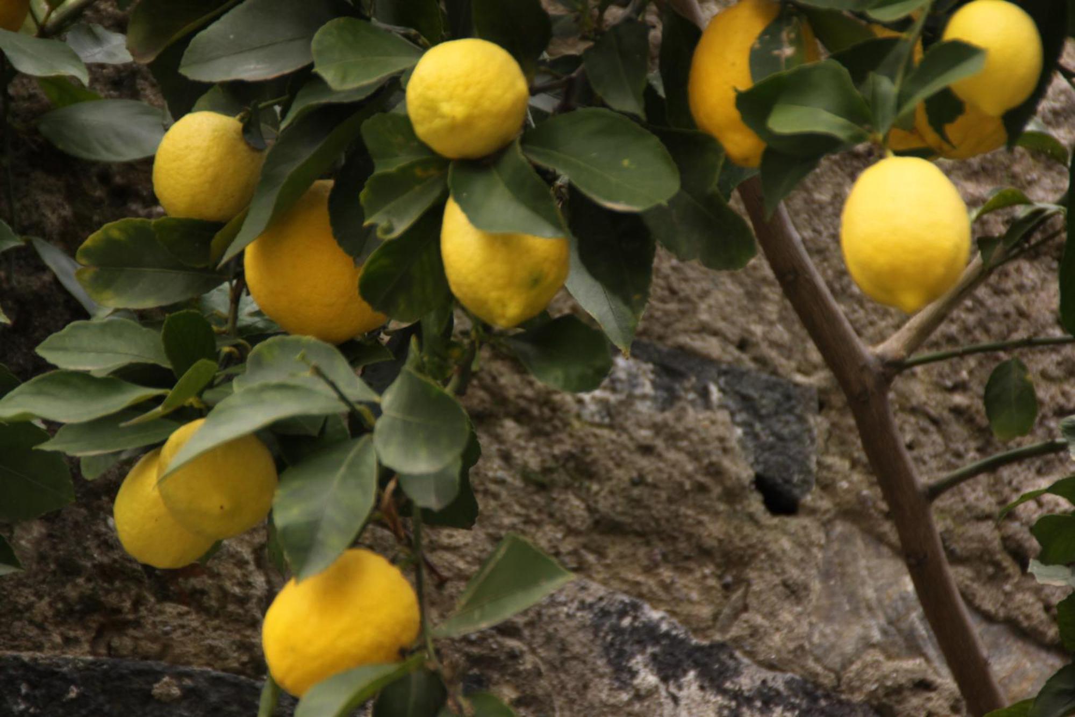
> Tell me the distance between the camera and the ripe lemon located at (x=307, y=275). Reply in plain English.
It's about 81.6 cm away.
> At what distance from the camera does the thin twig located at (x=993, y=465) appear? Reply in plain English.
Estimated at 104.3 cm.
> Assess if the dark green leaf located at (x=609, y=267) is at a larger distance from the camera than point (x=552, y=506). Return a boolean.
false
> Which one's nearer, point (x=248, y=65) or point (x=632, y=413)? Reply in plain English.
That's point (x=248, y=65).
> Point (x=491, y=21) is less than 59 cm from camera, true? Return a boolean.
false
> Say how far the ripe lemon located at (x=307, y=275) is from the dark green leaf located at (x=609, y=267). Reply in plain English.
Approximately 14.6 cm.
